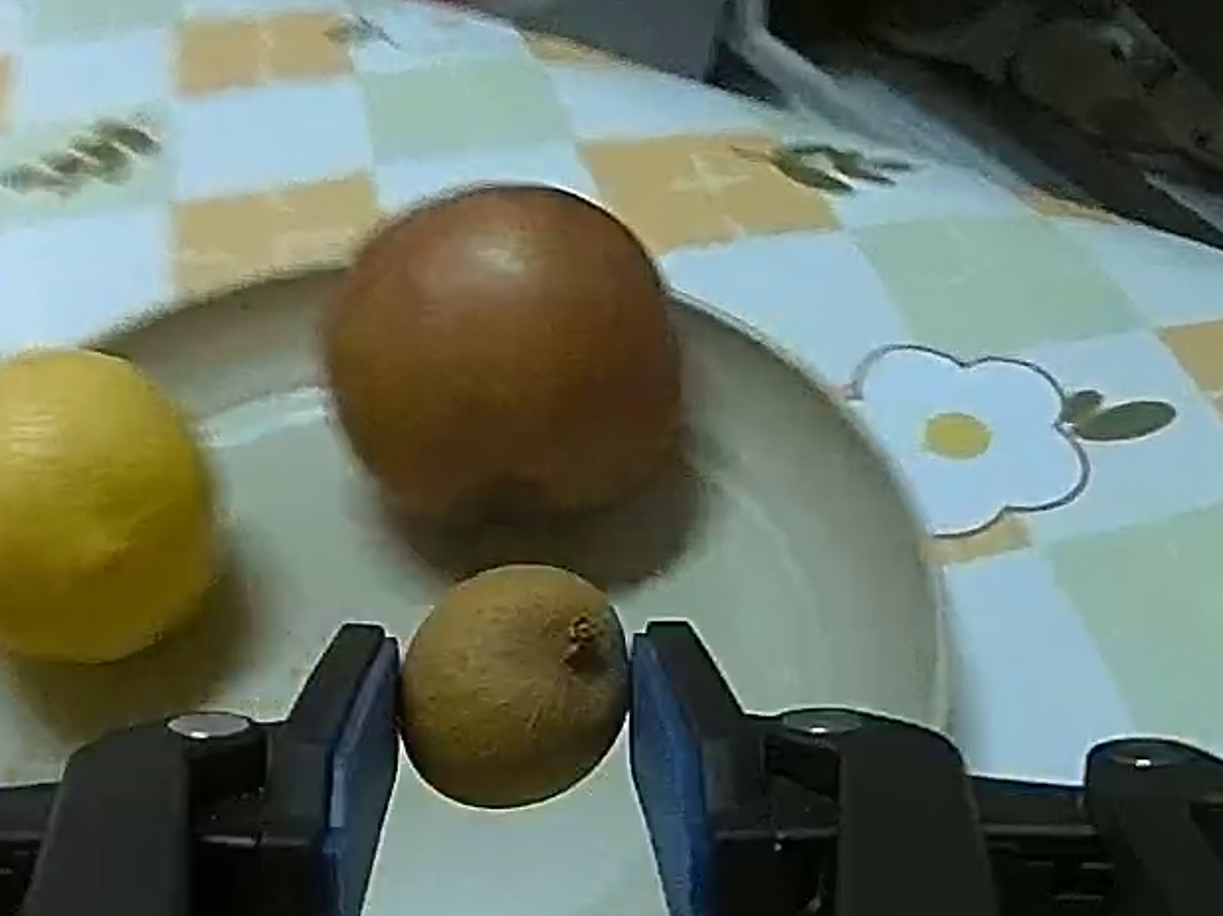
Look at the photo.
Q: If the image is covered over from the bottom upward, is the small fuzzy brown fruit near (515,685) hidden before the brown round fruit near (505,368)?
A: Yes.
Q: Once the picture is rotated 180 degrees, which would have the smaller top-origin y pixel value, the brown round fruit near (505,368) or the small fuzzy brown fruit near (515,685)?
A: The small fuzzy brown fruit.
